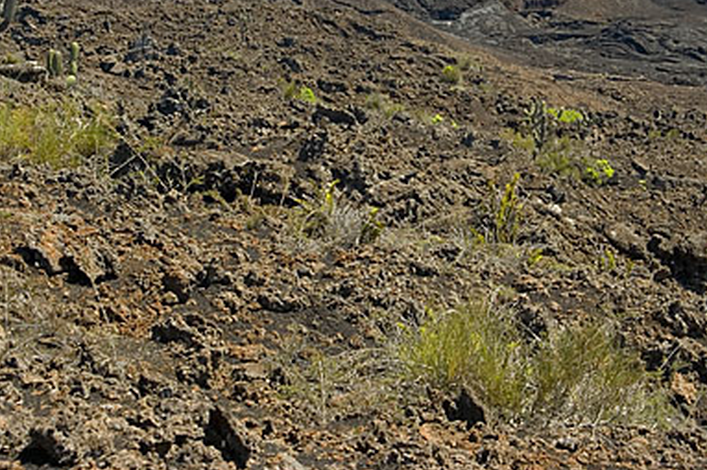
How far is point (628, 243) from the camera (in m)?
6.555
